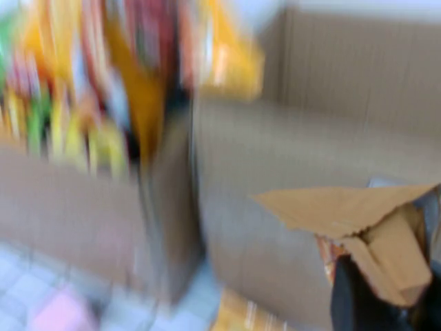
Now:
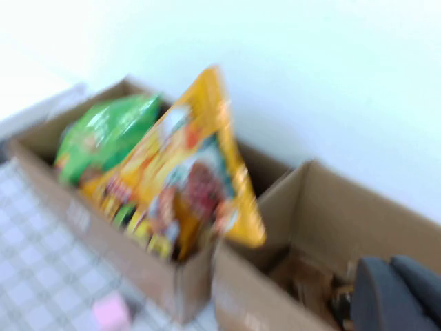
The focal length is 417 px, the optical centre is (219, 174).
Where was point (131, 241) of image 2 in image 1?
[63, 166]
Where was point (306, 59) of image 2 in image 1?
out of view
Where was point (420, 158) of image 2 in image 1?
out of view
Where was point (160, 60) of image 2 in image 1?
out of view
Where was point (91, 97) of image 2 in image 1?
out of view
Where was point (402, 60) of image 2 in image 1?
out of view
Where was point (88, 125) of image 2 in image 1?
out of view
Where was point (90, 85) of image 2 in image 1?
out of view
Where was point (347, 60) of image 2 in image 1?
out of view
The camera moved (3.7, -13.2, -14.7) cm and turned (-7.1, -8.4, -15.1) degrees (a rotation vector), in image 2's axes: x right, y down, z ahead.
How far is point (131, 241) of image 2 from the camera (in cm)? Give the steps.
In image 1: (63, 166)
Lens distortion: small
Corrected for the turn = (63, 166) rotated by (7.1, 8.4, 15.1) degrees = (141, 84)
Shift in y = 84 - 241 = -157 px
Pixels from centre = 84 - 174 = -90 px
Depth = (focal length · move down - pixels from centre · move ahead) / shift = (417 · (-13.2) - (-90) · (-14.7)) / (-157) = (-5504.4 - 1323) / (-157) = -6827.4 / (-157) = 43.5 cm
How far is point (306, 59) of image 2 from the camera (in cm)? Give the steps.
In image 1: out of view, so can't triangulate
Depth by eye ≈ 48.0 cm
